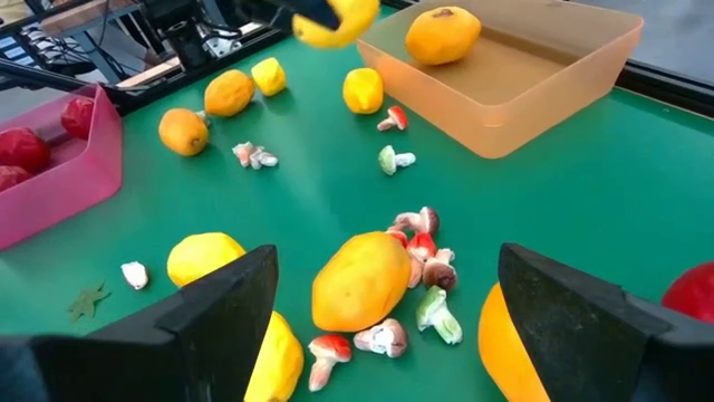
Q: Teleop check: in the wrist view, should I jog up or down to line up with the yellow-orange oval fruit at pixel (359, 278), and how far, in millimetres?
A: 75 down
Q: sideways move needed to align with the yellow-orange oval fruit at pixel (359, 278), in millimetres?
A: 9 to the left
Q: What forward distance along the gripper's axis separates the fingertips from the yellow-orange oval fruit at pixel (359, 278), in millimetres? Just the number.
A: 107
